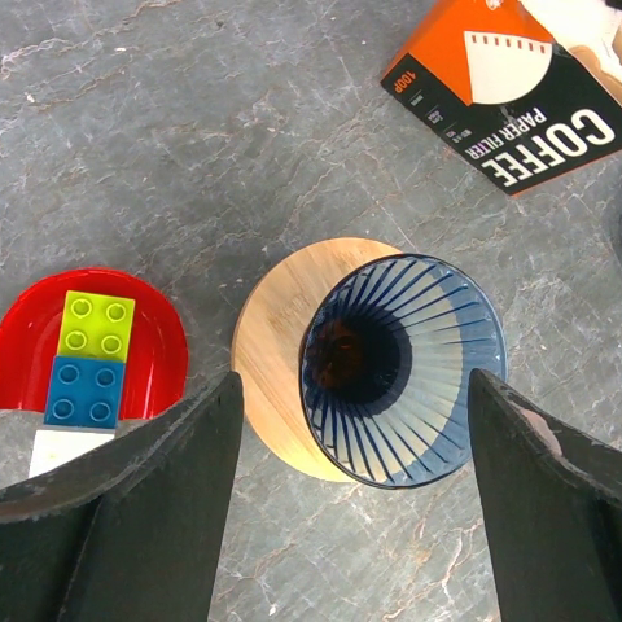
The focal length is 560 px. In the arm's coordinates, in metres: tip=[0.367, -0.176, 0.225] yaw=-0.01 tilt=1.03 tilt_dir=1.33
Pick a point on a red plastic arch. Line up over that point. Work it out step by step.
Red plastic arch: at (25, 337)
Spot straight below the gripper: (264, 378)
Offset right in the picture: about -0.109 m
Offset up in the picture: about 0.020 m
Picture right, in the arm's axes = (cos(yaw), sin(yaw)) = (cos(-0.01), sin(-0.01)) = (1.000, -0.010)
Picture up, in the arm's axes = (-sin(yaw), cos(yaw)) = (0.010, 1.000)
Move = offset right * picture right + offset up * picture up = -0.109 * (1.000, -0.010) + 0.020 * (0.010, 1.000) = (-0.109, 0.021) m
New position = tip + move = (0.367, -0.176) + (-0.109, 0.021) = (0.258, -0.155) m
Length of the move = sqrt((-0.109)^2 + 0.021^2) = 0.111 m
Already lined up (within 0.02 m)? 0.111 >= 0.02, so no
